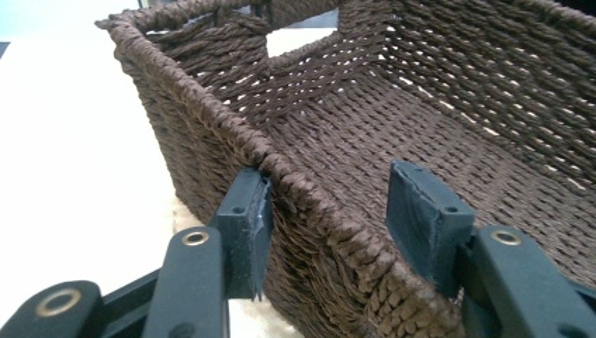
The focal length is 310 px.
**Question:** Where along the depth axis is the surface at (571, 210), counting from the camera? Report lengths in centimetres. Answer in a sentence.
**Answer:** From the viewpoint of this photo, the surface at (571, 210) is 23.7 cm away.

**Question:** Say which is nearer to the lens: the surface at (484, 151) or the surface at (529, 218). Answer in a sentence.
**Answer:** Of the surface at (484, 151) and the surface at (529, 218), the one in front from the camera's view is the surface at (529, 218).

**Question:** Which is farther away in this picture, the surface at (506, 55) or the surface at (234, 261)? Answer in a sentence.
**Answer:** Between the surface at (506, 55) and the surface at (234, 261), the one lying at greater depth is the surface at (506, 55).

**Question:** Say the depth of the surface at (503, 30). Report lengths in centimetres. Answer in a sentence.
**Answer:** The surface at (503, 30) has a depth from the camera of 25.6 cm.

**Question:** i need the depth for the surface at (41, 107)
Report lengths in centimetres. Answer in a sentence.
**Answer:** The range from the camera to the surface at (41, 107) is 26.0 cm.

